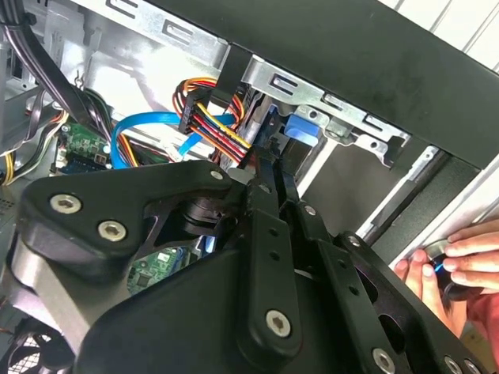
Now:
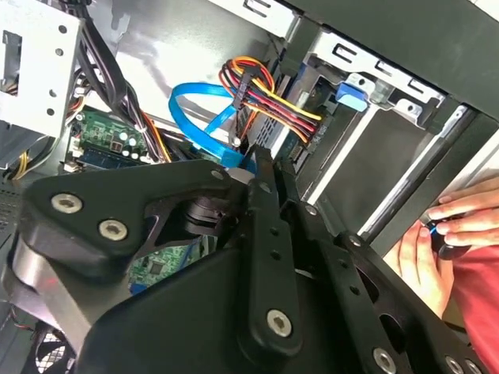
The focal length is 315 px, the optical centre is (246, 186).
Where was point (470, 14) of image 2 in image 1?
[428, 45]
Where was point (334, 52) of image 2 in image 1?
[272, 83]
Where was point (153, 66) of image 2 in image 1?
[138, 81]
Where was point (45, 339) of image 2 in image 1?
[25, 343]
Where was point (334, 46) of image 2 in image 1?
[271, 76]
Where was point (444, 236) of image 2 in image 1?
[450, 273]
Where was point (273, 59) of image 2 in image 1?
hidden
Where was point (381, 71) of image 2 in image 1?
[329, 105]
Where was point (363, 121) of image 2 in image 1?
[321, 156]
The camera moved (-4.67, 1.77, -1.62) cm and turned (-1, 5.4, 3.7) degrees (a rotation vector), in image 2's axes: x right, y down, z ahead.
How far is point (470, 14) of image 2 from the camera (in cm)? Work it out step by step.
Same point in image 1: (428, 45)
Lens distortion: small
With the camera's turn undone = (428, 45) rotated by (1, -5.4, -3.7) degrees = (383, 35)
Disparity in x = 383 - 470 = -87 px
Pixels from centre = 383 - 246 = 137 px
Depth = (focal length * move right - pixels from centre * move ahead) / disparity = (315 * (-4.67) - 137 * (-1.62)) / (-87) = (-1471.05 - (-221.94)) / (-87) = -1249.11 / (-87) = 14.4 cm
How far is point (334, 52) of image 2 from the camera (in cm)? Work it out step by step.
Same point in image 1: (272, 83)
Lens distortion: small
With the camera's turn undone = (272, 83) rotated by (1, -5.4, -3.7) degrees = (235, 77)
Disparity in x = 235 - 334 = -99 px
Pixels from centre = 235 - 246 = -11 px
Depth = (focal length * move right - pixels from centre * move ahead) / disparity = (315 * (-4.67) - (-11) * (-1.62)) / (-99) = (-1471.05 - 17.82) / (-99) = -1488.87 / (-99) = 15.0 cm
